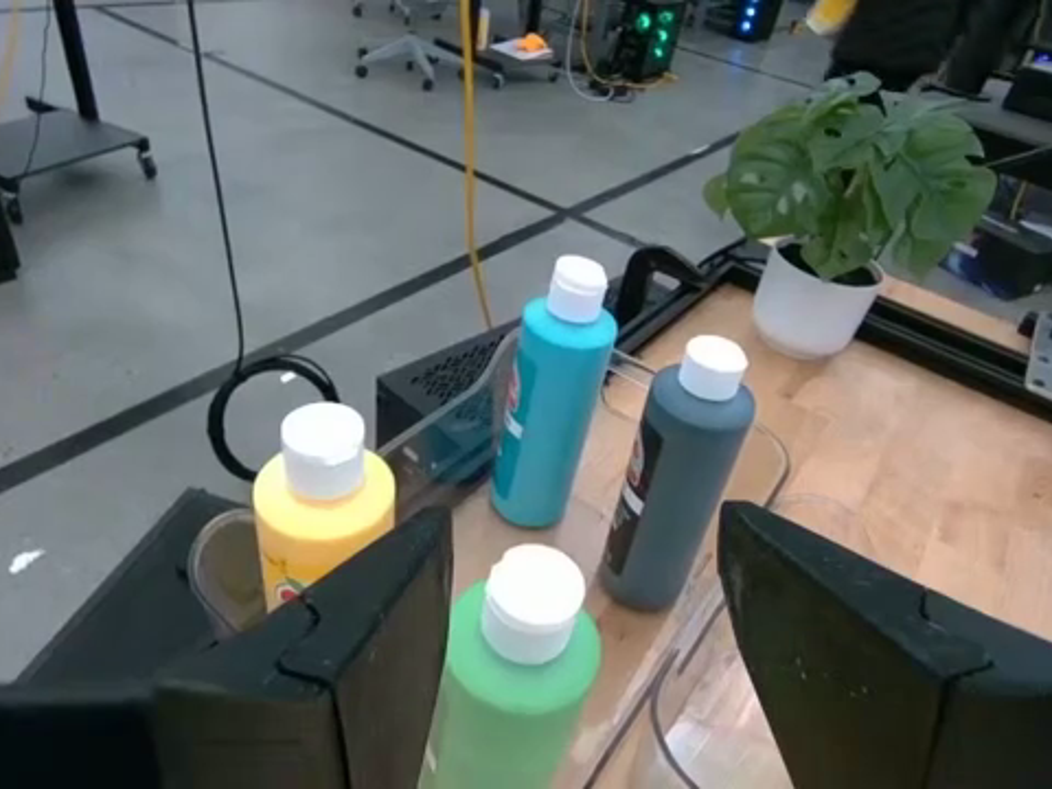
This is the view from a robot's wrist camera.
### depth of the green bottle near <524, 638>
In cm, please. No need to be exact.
About 19cm.

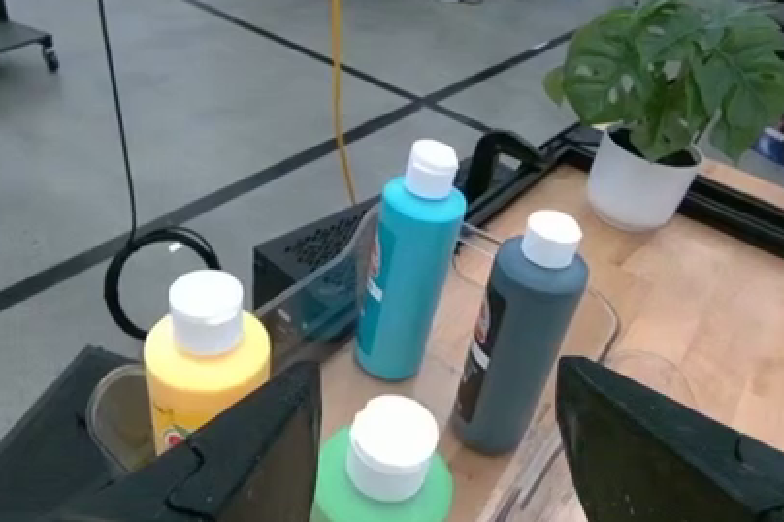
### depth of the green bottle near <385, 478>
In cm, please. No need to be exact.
About 20cm.

